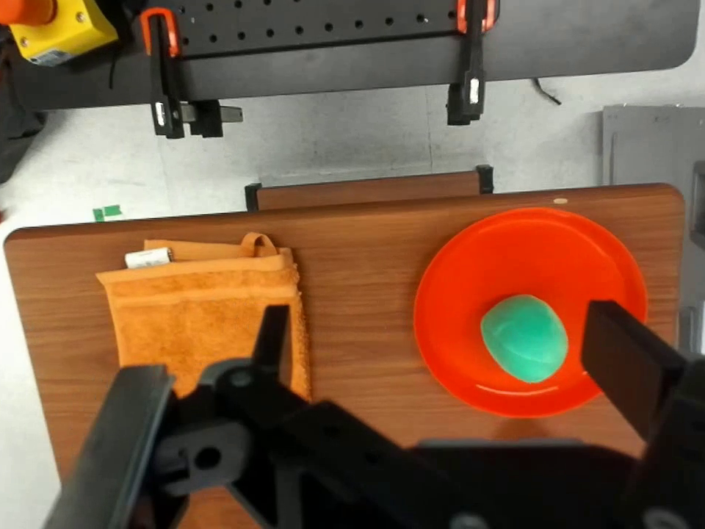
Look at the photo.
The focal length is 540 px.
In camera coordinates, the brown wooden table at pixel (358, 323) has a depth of 48.5 cm.
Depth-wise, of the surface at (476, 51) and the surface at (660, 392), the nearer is the surface at (660, 392).
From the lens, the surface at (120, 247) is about 49.8 cm away.
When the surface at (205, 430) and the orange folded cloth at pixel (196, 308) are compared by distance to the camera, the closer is the surface at (205, 430).
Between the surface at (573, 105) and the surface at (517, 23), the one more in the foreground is the surface at (517, 23).
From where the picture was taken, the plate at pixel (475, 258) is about 45.7 cm away.
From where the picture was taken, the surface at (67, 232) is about 50.7 cm away.
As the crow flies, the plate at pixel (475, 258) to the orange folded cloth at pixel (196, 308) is 24.6 cm.
